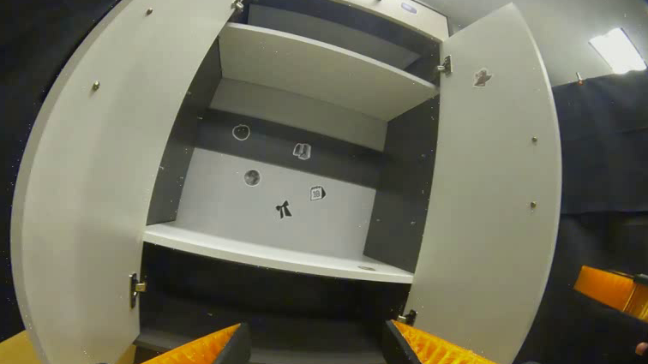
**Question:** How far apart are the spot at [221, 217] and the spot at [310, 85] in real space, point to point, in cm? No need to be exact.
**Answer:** 41 cm

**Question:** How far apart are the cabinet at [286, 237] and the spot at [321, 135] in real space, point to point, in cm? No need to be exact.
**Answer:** 30 cm

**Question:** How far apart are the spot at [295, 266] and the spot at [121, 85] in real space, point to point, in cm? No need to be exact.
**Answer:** 35 cm

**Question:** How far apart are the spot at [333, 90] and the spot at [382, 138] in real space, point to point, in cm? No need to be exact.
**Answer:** 21 cm

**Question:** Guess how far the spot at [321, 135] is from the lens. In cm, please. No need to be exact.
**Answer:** 68 cm

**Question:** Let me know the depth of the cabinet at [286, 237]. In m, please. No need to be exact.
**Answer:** 0.65 m

